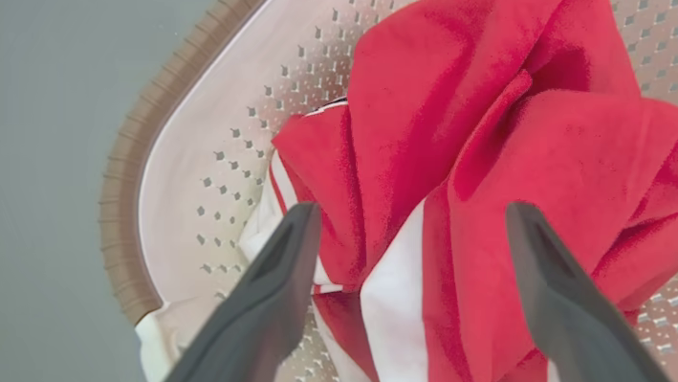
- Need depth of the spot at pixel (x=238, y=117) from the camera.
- Maybe 218mm.
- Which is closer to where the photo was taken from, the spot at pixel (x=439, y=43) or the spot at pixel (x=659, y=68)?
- The spot at pixel (x=439, y=43) is closer to the camera.
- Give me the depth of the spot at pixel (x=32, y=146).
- Roughly 375mm from the viewpoint.
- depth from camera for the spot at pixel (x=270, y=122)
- Roughly 235mm from the viewpoint.
